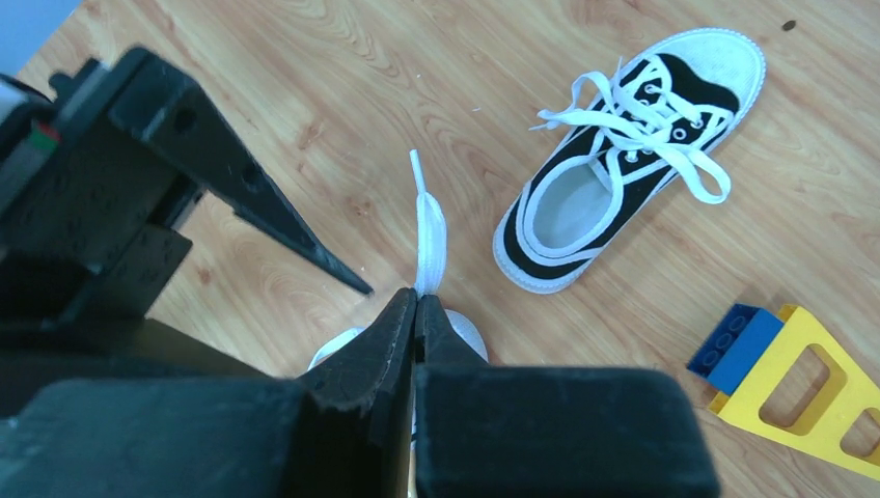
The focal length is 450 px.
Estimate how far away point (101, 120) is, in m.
0.113
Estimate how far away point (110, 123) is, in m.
0.116
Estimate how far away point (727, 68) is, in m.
0.320
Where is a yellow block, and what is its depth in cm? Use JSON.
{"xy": [848, 394], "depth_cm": 30.1}
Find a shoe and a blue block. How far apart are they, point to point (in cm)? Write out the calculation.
Shoe: at (674, 101), depth ≈ 31.5 cm
Blue block: at (743, 334), depth ≈ 30.9 cm
Gap across the image ≈ 17.1 cm
Depth gap = 31.5 − 30.9 = 0.6 cm
Total distance = √(gap across the image² + depth gap²) = √(17.1² + 0.6²) = 17.1 cm
